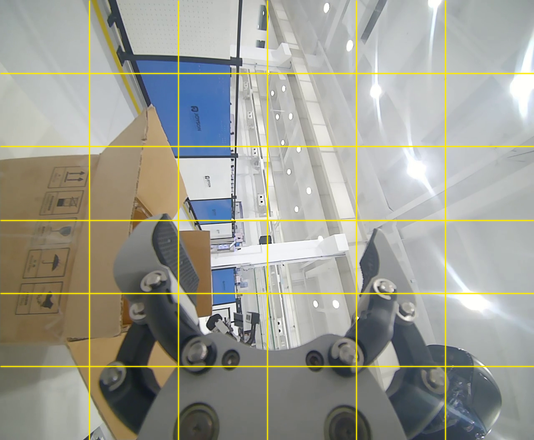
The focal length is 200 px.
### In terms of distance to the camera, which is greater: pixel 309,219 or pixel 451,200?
pixel 309,219

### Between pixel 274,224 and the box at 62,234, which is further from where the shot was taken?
pixel 274,224

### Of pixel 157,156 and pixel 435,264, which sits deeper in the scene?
pixel 435,264

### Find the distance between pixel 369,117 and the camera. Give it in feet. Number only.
16.5

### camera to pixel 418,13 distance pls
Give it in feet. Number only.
11.4

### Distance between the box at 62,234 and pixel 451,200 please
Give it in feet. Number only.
15.9

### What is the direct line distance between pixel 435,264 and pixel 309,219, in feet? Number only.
12.3

